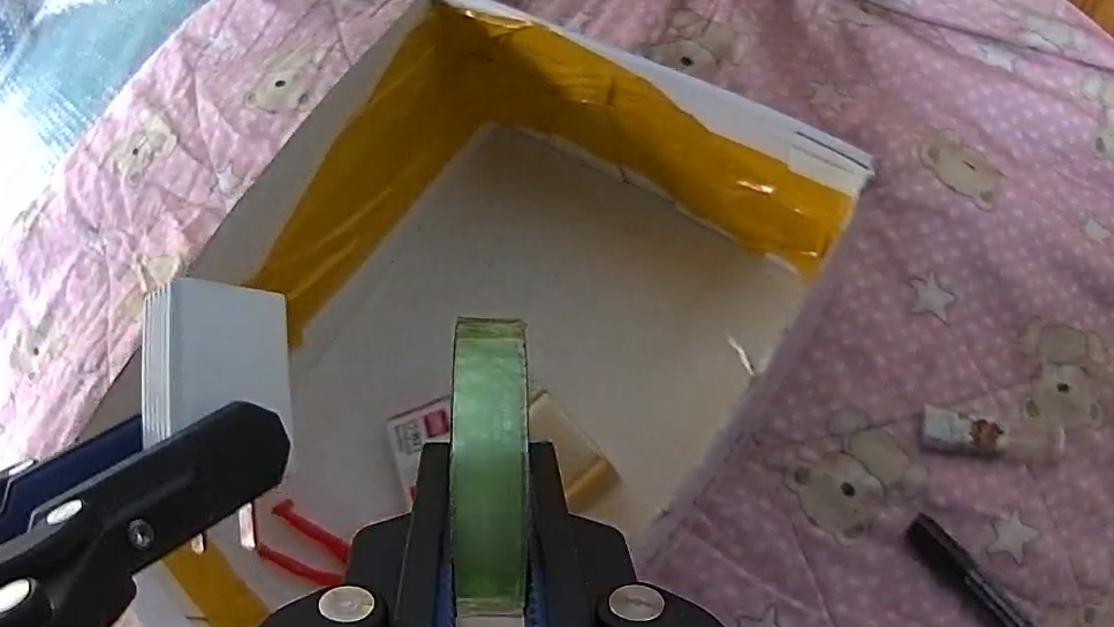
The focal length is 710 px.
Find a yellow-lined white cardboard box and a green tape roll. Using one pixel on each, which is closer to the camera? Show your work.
Yellow-lined white cardboard box: at (730, 128), depth ≈ 27.1 cm
Green tape roll: at (489, 451), depth ≈ 10.0 cm
Comparison: 10.0 < 27.1
Closer: green tape roll
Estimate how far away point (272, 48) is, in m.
0.50
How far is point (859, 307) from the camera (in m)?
0.32
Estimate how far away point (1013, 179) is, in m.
0.30
